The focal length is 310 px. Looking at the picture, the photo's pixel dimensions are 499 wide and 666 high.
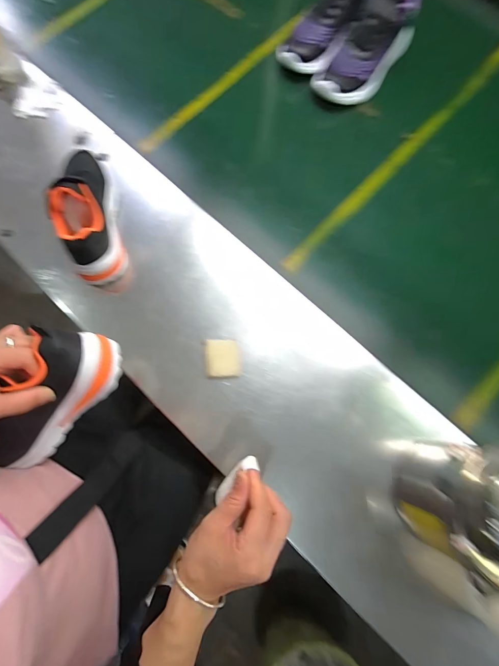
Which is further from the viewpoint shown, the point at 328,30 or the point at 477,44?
the point at 477,44

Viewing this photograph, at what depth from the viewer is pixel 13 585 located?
7.99 inches

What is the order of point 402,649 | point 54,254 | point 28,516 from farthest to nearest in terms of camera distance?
point 54,254 > point 402,649 > point 28,516

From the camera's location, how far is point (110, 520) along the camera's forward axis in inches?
14.21

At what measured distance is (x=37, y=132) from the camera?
55.8cm

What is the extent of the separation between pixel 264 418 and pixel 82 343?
254 mm

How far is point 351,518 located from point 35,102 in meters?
0.869

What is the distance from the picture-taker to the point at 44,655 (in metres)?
0.242

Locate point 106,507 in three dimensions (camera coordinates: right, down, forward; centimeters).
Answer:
(-18.7, 23.0, 35.9)

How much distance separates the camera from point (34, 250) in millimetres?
493

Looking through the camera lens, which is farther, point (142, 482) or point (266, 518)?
point (142, 482)

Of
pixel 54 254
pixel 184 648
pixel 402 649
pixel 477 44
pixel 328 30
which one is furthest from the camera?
pixel 477 44

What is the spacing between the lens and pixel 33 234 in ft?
1.631

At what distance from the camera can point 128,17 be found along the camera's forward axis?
2.339ft

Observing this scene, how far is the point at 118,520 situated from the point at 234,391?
0.753ft

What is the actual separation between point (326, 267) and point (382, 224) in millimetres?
111

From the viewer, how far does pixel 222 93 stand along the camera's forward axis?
25.42 inches

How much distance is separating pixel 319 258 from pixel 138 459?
43.5cm

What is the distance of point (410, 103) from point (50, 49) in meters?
0.757

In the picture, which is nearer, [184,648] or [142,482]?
[184,648]

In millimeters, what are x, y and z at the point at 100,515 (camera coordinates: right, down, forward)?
(-188, 231, 344)

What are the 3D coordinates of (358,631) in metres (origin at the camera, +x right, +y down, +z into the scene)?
(0.438, 1.236, 1.190)

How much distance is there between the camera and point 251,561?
0.241 m
